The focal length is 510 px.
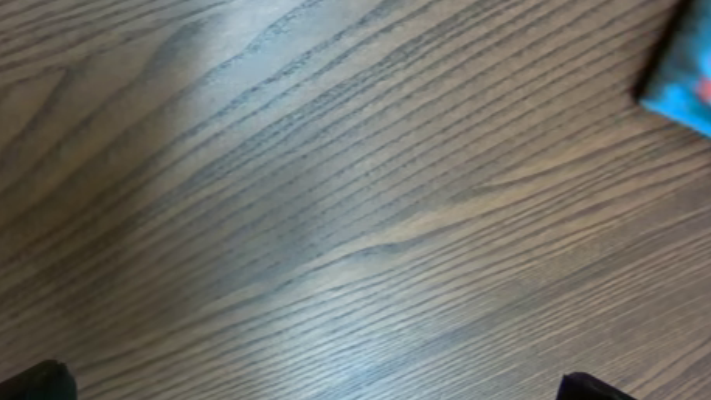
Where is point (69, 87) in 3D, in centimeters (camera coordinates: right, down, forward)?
(-11.5, -4.5, 19.4)

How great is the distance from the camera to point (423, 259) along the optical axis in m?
0.26

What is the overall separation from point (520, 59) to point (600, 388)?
19.8 cm

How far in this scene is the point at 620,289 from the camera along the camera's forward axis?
0.31 m

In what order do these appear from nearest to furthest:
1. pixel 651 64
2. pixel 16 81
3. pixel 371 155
pixel 16 81 → pixel 371 155 → pixel 651 64

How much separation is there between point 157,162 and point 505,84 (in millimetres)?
168

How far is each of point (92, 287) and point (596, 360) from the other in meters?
0.29

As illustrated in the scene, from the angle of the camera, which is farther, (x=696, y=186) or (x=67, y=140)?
(x=696, y=186)

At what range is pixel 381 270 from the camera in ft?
0.84

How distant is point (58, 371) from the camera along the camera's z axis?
0.09m

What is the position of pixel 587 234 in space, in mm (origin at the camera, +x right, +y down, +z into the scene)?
(130, 20, 292)

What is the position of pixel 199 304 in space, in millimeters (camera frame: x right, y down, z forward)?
(-74, 50, 232)

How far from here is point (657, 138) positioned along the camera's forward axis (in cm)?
29.0

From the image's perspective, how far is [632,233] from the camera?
302 millimetres

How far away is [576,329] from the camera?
0.31m

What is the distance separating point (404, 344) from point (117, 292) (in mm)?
149

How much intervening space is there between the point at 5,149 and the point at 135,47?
6.7 centimetres

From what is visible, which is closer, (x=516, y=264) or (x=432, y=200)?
(x=432, y=200)

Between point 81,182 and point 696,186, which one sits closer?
point 81,182

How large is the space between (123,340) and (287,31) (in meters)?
0.16

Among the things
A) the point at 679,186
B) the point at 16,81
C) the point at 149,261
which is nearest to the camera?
the point at 16,81

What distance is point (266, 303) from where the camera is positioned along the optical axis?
0.24 m

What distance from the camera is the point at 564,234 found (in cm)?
28.7
